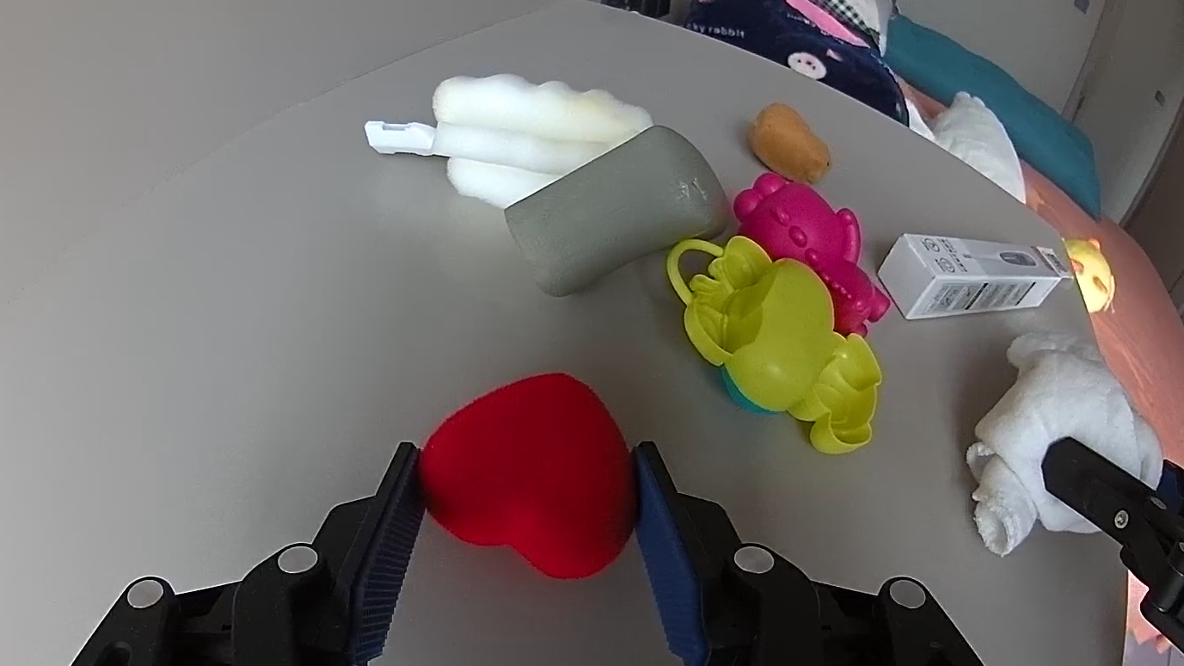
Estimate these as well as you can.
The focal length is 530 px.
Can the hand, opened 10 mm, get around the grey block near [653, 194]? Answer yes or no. No
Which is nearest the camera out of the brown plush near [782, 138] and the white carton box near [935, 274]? The white carton box, I think.
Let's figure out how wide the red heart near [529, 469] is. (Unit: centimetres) Somewhere near 4.4 cm.
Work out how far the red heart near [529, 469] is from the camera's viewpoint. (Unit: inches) That's 4.0 in.
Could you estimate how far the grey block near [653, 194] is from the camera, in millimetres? The grey block near [653, 194] sits about 137 mm away.
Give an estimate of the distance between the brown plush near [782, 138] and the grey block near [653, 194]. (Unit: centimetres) approx 13.3 cm
